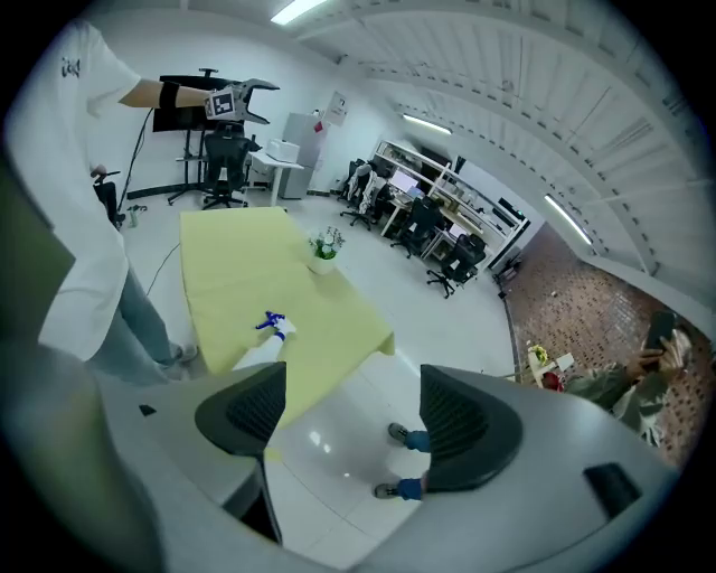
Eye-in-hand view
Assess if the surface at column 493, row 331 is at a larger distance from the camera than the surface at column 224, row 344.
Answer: Yes.
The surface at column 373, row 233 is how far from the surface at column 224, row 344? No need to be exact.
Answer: ~321 cm.
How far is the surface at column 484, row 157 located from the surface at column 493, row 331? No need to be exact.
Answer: ~363 cm.
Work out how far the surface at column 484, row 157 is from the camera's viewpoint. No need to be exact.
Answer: ~255 cm.
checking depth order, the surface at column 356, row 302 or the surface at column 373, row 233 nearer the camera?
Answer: The surface at column 356, row 302.
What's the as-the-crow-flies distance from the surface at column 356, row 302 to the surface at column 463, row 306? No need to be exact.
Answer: ~295 cm.
